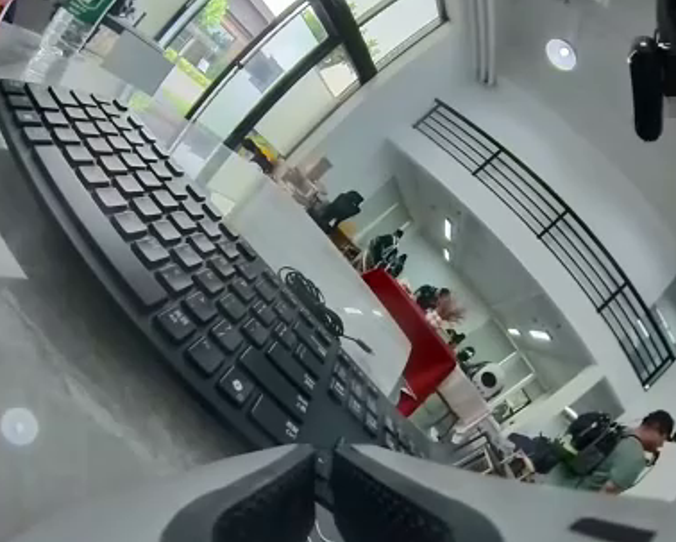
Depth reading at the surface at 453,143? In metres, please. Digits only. 4.14
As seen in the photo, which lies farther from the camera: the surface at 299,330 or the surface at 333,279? surface at 333,279
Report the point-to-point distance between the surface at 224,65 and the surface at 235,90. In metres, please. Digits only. 0.36
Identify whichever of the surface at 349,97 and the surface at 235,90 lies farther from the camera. surface at 349,97
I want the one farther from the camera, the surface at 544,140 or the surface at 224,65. surface at 544,140
